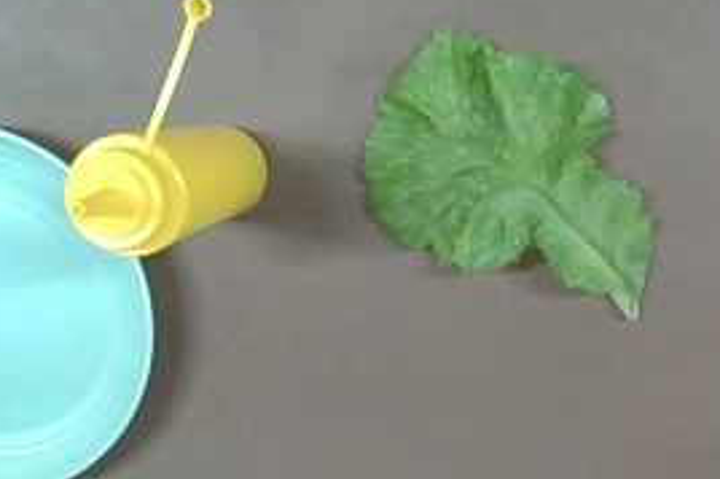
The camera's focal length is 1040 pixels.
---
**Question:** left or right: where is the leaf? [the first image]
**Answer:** right

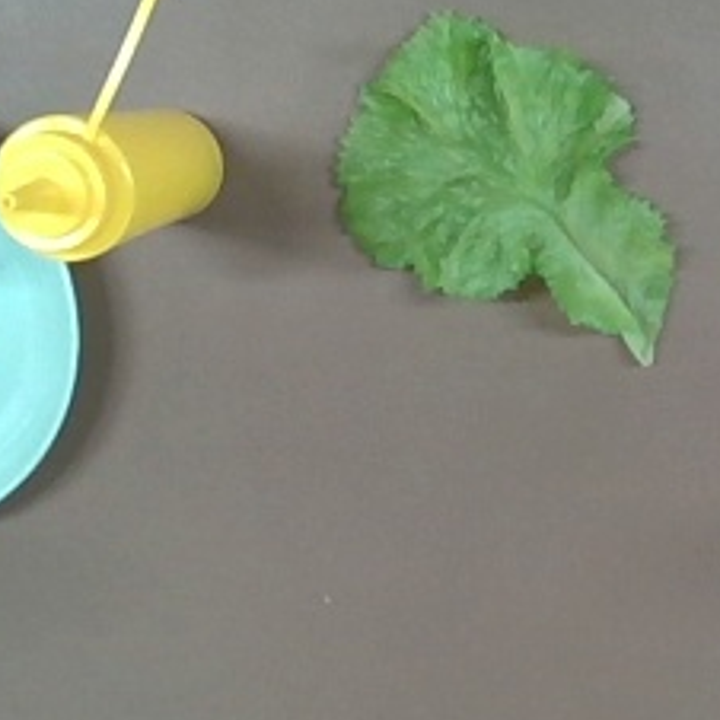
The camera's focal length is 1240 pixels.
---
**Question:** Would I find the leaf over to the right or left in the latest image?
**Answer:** right

